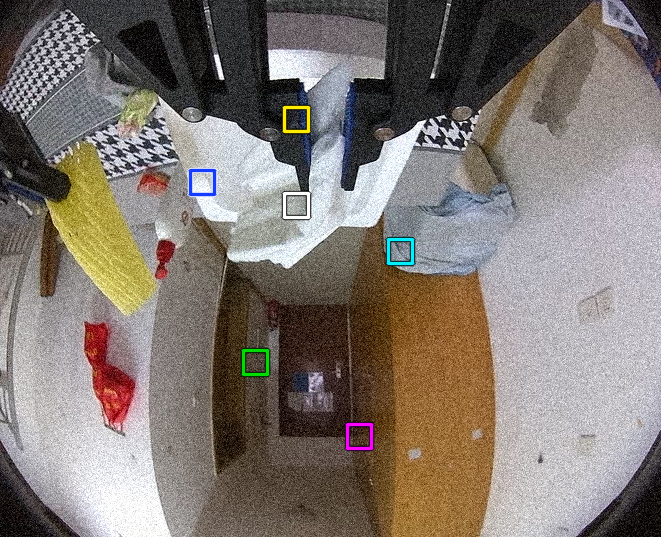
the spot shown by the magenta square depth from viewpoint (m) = 2.29
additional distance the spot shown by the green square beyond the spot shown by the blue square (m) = 2.64
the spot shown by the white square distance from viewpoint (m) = 0.13
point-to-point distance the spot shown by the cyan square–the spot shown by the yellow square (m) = 1.23
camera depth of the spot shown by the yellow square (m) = 0.07
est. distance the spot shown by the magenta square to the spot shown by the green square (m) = 1.53
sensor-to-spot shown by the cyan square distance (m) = 1.24
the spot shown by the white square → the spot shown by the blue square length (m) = 0.12
